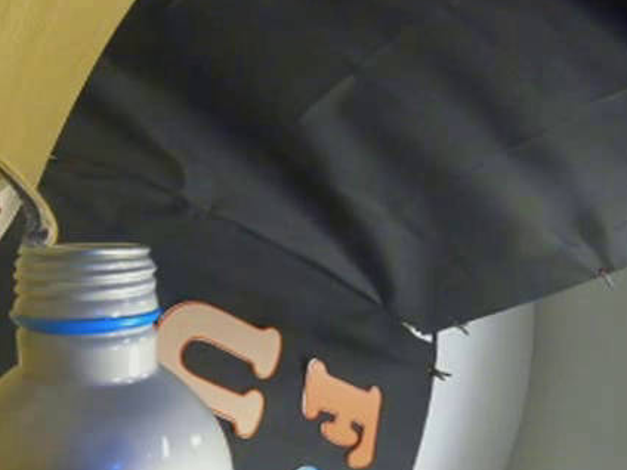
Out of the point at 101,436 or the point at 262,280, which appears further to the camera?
the point at 262,280

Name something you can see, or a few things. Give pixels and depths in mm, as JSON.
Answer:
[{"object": "silver bottle", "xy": [93, 469], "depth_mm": 69}]

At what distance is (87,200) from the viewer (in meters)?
0.88

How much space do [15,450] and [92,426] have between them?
0.053 feet

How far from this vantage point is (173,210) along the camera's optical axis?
38.31 inches

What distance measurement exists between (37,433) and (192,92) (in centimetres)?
85.2

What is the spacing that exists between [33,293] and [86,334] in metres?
0.01

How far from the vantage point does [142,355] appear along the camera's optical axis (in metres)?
0.09

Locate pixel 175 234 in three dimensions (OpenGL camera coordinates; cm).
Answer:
(-27.5, 0.3, -95.0)

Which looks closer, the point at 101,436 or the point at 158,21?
the point at 101,436

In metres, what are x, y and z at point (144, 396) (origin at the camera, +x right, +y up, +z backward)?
(-0.032, -0.036, -0.084)

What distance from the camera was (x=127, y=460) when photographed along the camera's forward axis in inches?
2.90

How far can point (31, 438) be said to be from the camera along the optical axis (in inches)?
2.72

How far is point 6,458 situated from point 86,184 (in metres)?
0.92

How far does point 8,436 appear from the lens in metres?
0.07

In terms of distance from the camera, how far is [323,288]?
1.14m

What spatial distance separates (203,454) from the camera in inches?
3.46
